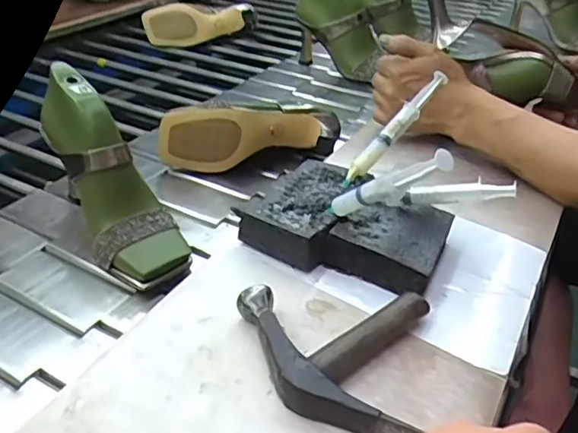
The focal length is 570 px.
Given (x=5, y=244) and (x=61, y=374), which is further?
(x=5, y=244)

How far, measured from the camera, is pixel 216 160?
70.3 cm

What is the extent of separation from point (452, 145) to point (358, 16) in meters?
0.426

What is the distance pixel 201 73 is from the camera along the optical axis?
1.070 meters

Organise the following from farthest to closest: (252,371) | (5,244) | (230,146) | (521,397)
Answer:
1. (521,397)
2. (230,146)
3. (5,244)
4. (252,371)

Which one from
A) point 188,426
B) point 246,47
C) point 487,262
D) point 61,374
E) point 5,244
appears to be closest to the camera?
point 188,426

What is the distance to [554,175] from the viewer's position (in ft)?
1.891

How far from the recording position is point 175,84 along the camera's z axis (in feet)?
3.276

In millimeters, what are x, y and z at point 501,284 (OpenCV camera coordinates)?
(176, 56, 475)

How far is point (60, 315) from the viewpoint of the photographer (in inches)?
19.91

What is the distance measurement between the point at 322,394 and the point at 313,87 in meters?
0.738

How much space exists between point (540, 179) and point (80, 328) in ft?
1.549

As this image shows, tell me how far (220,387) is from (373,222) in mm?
193

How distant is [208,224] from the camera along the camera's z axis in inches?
24.93

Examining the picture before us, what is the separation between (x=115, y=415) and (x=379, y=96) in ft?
1.548

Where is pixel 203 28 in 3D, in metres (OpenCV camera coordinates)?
(-0.175, -0.385, 1.173)

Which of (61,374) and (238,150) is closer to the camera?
(61,374)

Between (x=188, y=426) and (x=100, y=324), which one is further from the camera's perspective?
(x=100, y=324)

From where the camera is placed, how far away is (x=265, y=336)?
15.44 inches

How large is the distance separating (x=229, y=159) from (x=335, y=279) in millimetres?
284

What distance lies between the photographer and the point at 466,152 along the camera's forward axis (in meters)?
0.673

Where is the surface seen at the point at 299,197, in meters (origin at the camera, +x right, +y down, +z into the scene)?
(0.009, -0.018, 0.525)

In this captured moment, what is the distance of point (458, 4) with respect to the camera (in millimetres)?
1715
